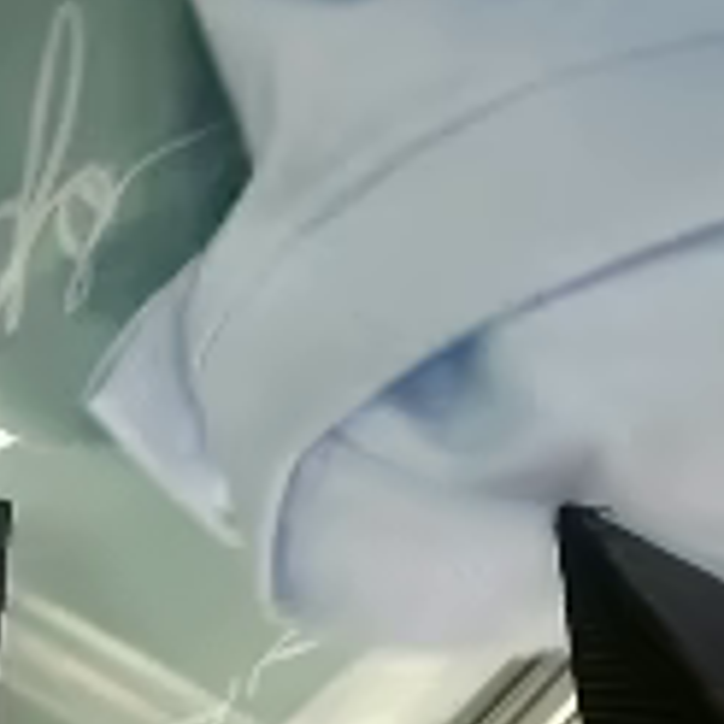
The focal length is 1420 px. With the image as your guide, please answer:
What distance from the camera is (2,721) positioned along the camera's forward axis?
224 mm

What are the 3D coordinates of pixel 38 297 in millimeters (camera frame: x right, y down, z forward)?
(-47, -9, 205)

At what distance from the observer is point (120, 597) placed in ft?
0.79

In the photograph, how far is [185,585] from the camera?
9.97 inches

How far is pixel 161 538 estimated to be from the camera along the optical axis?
24.4 centimetres

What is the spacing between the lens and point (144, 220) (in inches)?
8.57

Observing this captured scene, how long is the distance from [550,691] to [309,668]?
12.8cm

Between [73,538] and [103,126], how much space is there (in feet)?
0.22

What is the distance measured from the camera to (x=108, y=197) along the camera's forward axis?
0.21 meters

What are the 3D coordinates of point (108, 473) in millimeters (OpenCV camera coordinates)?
(-41, 18, 228)

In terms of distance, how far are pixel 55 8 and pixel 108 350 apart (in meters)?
0.05

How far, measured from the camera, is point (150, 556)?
0.24 m

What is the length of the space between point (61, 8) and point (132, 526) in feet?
0.29

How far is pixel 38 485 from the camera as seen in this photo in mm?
216

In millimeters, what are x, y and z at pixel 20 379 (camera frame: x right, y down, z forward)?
(-50, 3, 207)

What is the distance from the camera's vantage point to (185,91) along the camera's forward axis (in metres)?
0.22
